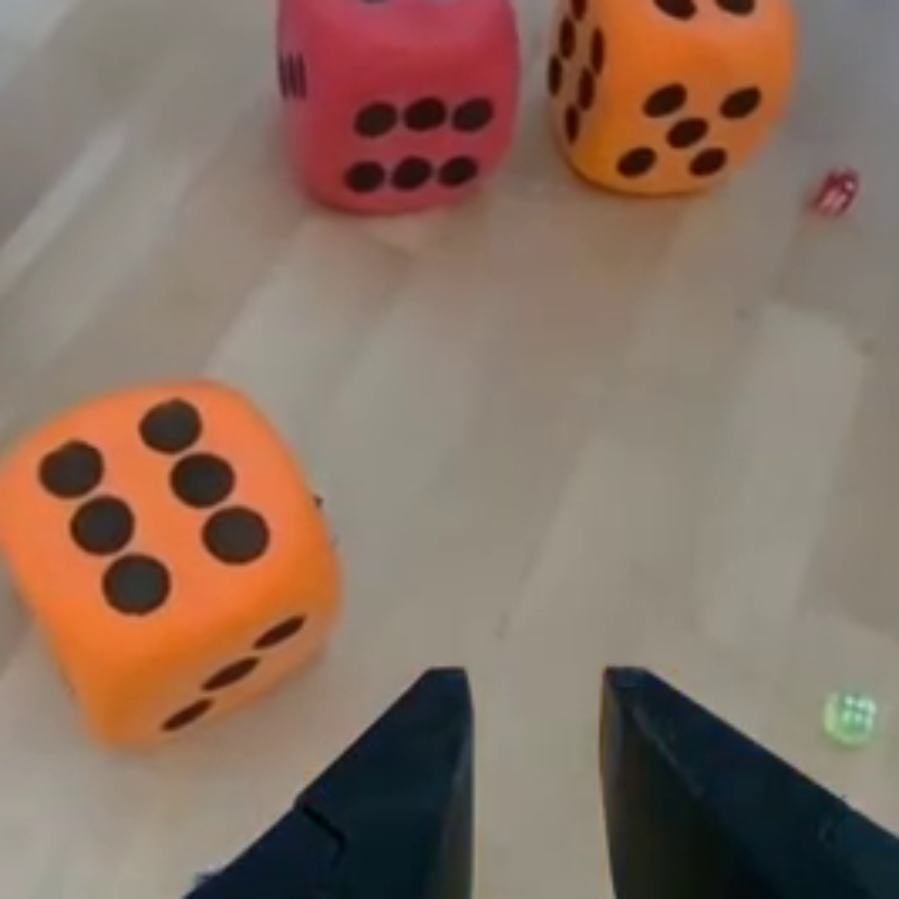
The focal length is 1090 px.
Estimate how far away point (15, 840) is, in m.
0.331
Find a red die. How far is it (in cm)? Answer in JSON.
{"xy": [398, 62], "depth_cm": 41.5}
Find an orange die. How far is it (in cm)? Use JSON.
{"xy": [153, 513], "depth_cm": 30.9}
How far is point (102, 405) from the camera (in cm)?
32.0
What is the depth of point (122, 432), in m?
0.318
